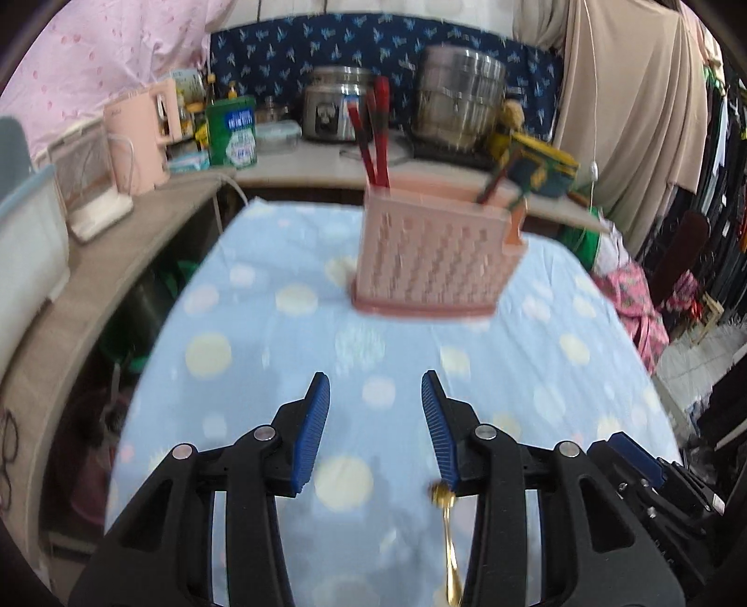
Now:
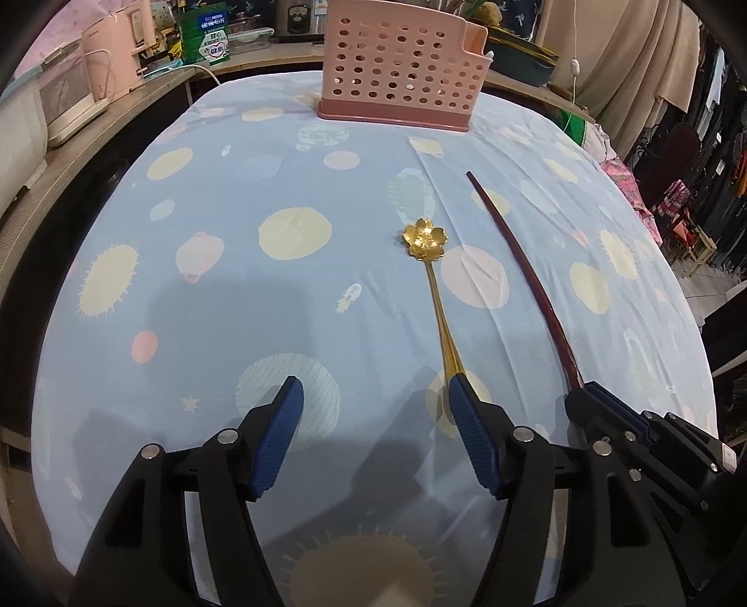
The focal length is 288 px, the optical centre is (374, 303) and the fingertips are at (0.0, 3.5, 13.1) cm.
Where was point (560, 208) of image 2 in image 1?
[565, 411]
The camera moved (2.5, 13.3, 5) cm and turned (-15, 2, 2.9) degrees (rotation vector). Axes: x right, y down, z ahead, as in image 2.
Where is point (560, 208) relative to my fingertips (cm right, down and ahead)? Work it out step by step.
Match in image 1: (565, 411)
Lens distortion: too large to triangulate
Estimated depth: about 22.8 cm
Right of the camera: about 18.2 cm
Down from the camera: about -9.3 cm
Offset = (right, down, depth) - fingertips = (18.2, -9.3, 22.8) - (0.0, 3.5, 13.1) = (18.2, -12.8, 9.7) cm
Is that point where the fingertips would close? no
